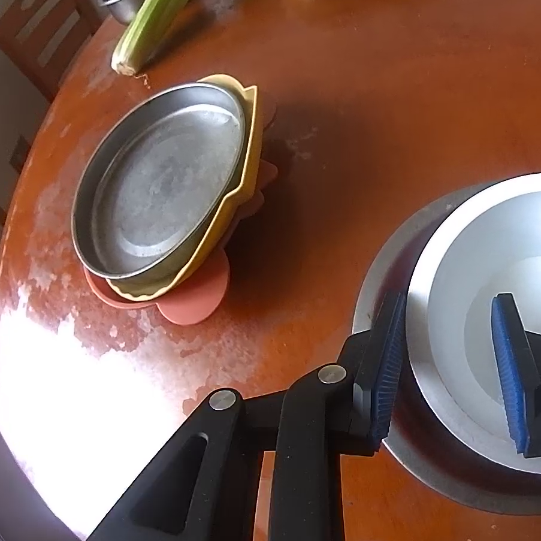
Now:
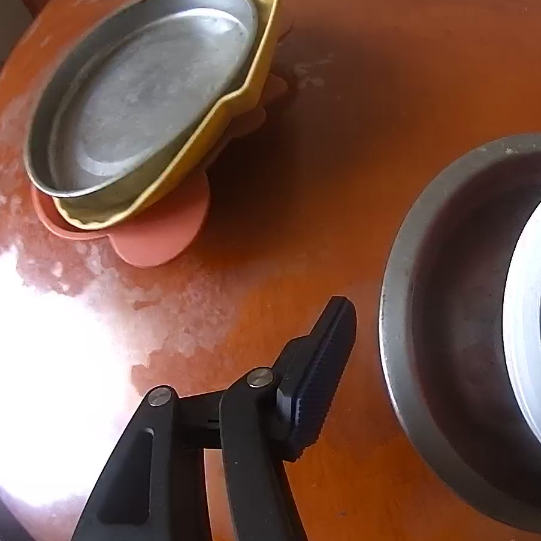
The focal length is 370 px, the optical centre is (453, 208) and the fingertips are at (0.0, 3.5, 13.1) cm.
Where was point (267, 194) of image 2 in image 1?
[274, 258]
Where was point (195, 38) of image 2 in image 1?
[198, 131]
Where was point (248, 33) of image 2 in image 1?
[240, 126]
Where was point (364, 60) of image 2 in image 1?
[343, 128]
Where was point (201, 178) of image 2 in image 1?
[221, 254]
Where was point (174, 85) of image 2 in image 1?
[188, 176]
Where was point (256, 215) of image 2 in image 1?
[268, 275]
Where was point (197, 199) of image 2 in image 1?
[220, 269]
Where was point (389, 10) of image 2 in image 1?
[363, 74]
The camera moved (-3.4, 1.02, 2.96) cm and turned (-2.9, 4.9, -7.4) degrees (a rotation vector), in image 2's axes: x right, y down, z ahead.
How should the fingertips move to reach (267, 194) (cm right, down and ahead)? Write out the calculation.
Same point in image 1: (274, 258)
Lens distortion: too large to triangulate
Depth by eye ≈ 14.9 cm
Right of the camera ≈ -8.2 cm
Down from the camera ≈ -0.6 cm
Offset = (right, down, depth) - fingertips = (-8.2, -0.6, 14.9) - (0.0, 3.5, 13.1) = (-8.2, -4.1, 1.8) cm
If I closed now, would that point be between the fingertips? no
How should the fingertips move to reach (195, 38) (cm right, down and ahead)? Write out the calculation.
Same point in image 1: (198, 131)
Lens distortion: too large to triangulate
Depth by eye ≈ 14.8 cm
Right of the camera ≈ -13.9 cm
Down from the camera ≈ -9.1 cm
Offset = (right, down, depth) - fingertips = (-13.9, -9.1, 14.8) - (0.0, 3.5, 13.1) = (-13.9, -12.6, 1.7) cm
If I closed now, would that point be between the fingertips? no
